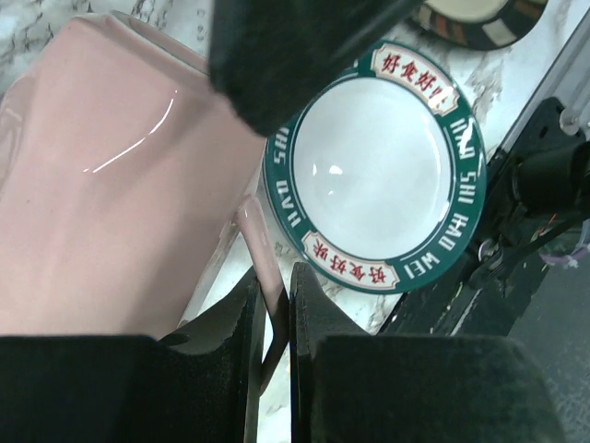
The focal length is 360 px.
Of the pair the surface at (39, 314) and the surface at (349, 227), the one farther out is the surface at (349, 227).
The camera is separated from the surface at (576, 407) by 38.2 centimetres.
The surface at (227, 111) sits 9.4 centimetres from the camera.
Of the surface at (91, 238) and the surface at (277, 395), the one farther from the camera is the surface at (277, 395).
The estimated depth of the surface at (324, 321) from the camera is 8.5 centimetres.
